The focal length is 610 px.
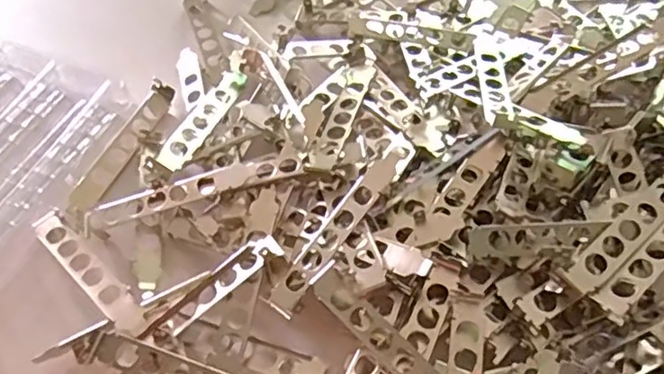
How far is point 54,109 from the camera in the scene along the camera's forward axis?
0.48m

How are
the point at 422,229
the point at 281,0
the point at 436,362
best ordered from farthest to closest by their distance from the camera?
the point at 281,0 > the point at 422,229 > the point at 436,362

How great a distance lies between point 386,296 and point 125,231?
180 mm

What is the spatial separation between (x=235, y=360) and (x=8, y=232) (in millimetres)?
186

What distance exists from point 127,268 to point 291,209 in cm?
11.1

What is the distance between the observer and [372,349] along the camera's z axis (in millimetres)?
338

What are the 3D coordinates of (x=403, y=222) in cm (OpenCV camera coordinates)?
(4.4, 2.2, 37.5)

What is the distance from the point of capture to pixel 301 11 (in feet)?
1.70

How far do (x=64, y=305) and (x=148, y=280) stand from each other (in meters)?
0.05

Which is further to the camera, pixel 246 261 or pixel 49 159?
pixel 49 159

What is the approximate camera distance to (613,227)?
13.88 inches

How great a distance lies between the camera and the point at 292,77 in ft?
1.47

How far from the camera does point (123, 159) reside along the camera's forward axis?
0.44 metres

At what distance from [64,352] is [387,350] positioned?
0.19m

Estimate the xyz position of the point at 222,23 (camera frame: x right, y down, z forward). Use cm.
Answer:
(-9.5, -14.1, 53.0)

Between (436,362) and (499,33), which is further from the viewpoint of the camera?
(499,33)

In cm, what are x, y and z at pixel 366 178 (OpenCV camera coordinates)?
(2.2, -0.5, 38.0)

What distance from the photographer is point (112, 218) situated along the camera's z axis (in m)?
0.41

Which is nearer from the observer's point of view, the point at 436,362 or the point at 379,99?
the point at 436,362

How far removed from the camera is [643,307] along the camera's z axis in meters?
0.35

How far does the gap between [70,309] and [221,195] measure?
0.380 feet

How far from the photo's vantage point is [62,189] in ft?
1.42

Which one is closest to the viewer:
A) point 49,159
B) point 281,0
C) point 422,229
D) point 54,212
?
point 422,229
